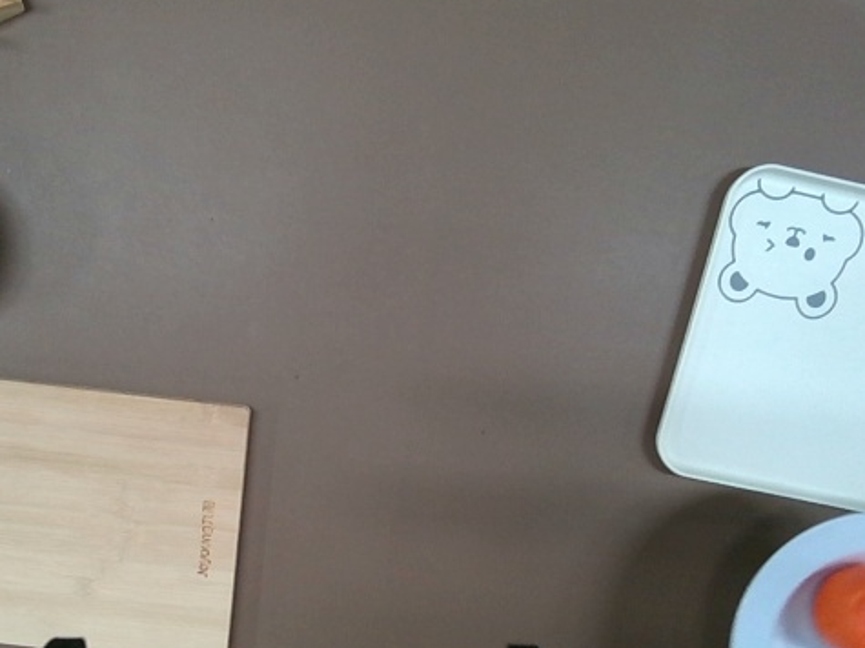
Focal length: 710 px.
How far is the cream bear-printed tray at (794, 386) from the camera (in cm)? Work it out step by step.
Actual size ≈ 26.9 cm
Opposite edges: (783, 494), (844, 181)
Size in pixels = sqrt((844 - 783)^2 + (494 - 181)^2) = 319 px
Depth = focal length * actual size / size in pixels = 710 * 26.9 / 319 = 59.9 cm
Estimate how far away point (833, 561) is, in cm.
57.5
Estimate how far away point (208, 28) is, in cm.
55.6
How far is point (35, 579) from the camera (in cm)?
62.0
